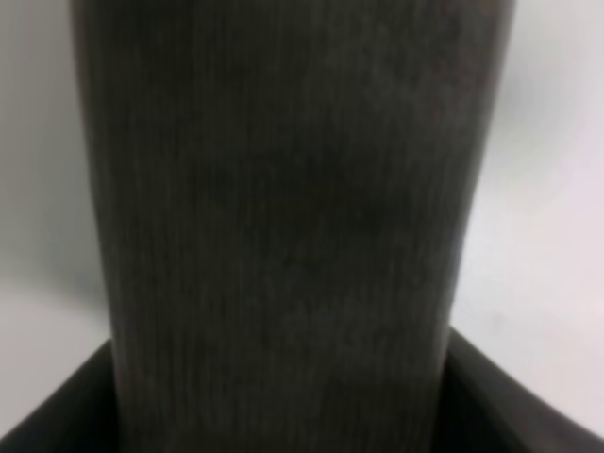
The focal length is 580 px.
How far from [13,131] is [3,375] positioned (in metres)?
0.063

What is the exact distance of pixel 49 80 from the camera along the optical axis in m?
0.116

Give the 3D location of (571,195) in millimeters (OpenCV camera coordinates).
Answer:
(62, -10, 138)

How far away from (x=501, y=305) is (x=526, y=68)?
0.059m

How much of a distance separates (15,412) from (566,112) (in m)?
0.153

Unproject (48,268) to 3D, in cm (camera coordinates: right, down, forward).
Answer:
(-5.9, 0.7, 13.3)

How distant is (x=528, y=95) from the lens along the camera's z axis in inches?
5.01

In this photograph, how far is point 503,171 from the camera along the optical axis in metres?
0.134

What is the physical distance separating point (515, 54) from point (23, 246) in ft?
0.377

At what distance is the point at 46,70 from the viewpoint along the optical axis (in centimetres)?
11.6

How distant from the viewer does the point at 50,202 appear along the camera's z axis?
126 millimetres

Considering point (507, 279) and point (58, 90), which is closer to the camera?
point (58, 90)

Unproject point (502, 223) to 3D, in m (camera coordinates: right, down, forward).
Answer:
(0.046, -0.004, 0.138)

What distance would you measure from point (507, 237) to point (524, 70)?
39 millimetres

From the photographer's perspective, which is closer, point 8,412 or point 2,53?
point 2,53

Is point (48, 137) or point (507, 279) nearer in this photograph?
point (48, 137)

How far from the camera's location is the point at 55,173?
12.4 centimetres

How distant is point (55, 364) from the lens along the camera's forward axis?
145 mm

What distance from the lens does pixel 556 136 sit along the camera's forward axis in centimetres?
13.1

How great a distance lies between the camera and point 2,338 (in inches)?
5.50
